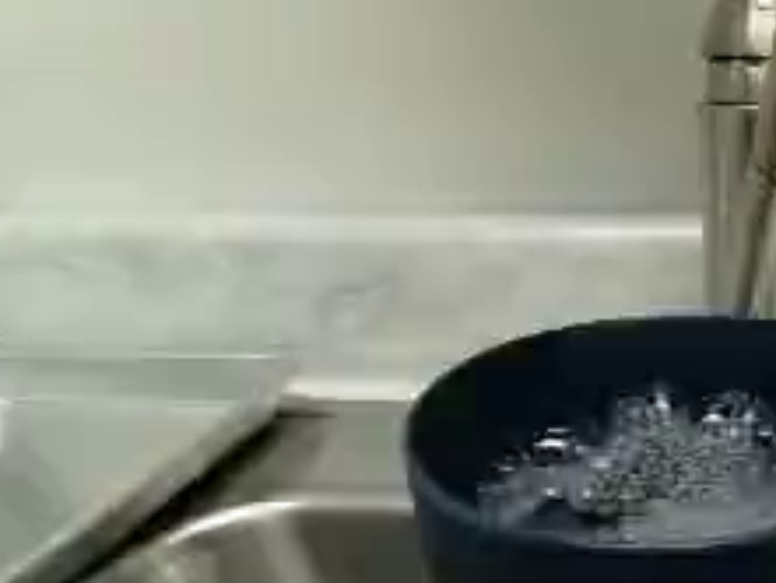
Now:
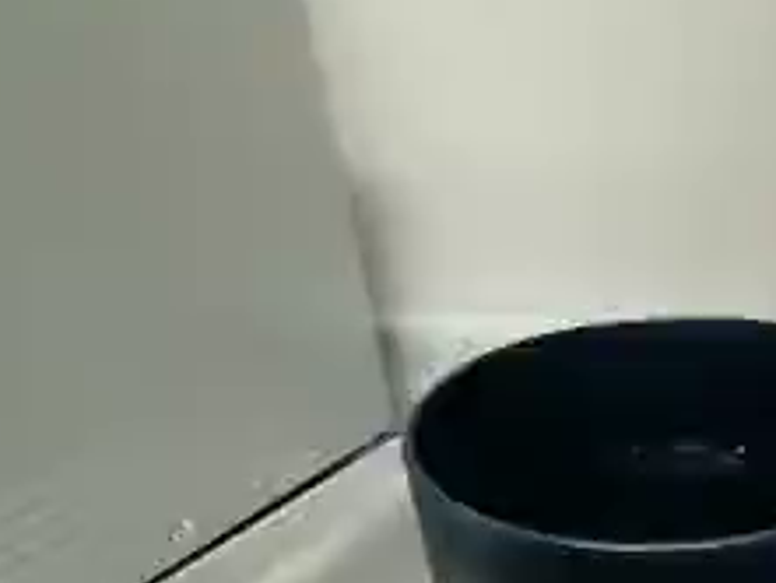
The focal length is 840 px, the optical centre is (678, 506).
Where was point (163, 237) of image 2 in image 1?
out of view
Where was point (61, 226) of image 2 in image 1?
out of view
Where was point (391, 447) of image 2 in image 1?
out of view
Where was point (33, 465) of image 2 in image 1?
out of view
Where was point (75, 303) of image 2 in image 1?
out of view
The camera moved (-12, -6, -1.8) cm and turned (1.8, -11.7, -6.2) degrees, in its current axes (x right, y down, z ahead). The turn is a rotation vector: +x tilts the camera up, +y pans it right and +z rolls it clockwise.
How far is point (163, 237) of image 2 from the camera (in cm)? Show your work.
Match in image 1: out of view, so can't triangulate
Depth by eye ~ 40.1 cm
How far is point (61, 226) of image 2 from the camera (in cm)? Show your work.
Match in image 1: out of view, so can't triangulate
Depth by eye ~ 35.5 cm
